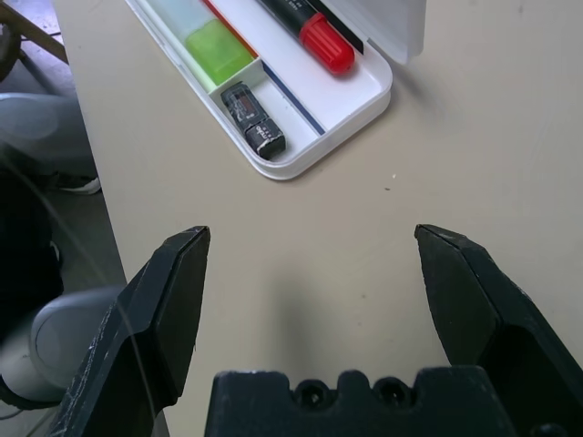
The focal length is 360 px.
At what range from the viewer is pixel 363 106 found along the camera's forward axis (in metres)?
0.18

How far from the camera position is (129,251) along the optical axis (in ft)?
0.61

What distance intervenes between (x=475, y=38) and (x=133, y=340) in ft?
0.71

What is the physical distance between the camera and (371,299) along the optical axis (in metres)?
0.16

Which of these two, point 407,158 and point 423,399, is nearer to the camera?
point 423,399

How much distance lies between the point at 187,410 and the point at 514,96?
220 millimetres

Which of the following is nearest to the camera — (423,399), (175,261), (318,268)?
(423,399)

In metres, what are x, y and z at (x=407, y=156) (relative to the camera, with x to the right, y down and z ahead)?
(0.061, -0.031, 0.181)

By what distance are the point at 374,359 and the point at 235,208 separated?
9.7cm

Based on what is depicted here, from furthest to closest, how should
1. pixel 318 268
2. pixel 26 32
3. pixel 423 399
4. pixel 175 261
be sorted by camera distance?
pixel 26 32
pixel 318 268
pixel 175 261
pixel 423 399

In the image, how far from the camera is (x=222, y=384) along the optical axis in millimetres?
62

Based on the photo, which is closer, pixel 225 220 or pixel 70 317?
pixel 225 220

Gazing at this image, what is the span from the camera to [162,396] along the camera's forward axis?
8.4cm

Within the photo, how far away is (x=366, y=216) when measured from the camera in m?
0.17

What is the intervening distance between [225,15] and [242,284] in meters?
0.16

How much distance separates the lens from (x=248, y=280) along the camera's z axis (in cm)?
17.4

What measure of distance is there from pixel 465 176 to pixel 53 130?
0.39 metres

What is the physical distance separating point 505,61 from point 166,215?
0.638ft

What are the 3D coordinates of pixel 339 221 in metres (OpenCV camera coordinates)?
(0.026, 0.002, 0.176)

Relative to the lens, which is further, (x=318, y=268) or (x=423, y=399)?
(x=318, y=268)

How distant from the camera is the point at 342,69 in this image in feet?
0.61

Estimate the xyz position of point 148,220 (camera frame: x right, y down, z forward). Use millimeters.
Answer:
(-72, 2, 190)

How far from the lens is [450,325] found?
0.10 metres
